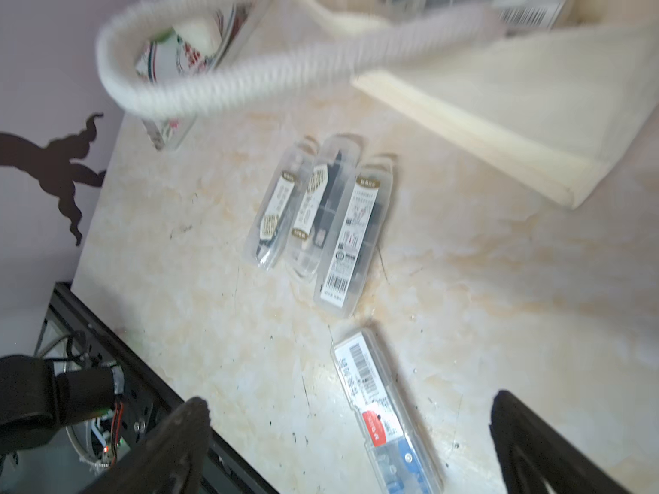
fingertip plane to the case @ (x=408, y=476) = 5.7 cm
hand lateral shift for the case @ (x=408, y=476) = 4.1 cm right
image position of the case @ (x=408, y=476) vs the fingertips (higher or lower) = lower
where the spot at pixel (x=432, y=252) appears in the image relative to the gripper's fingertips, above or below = above
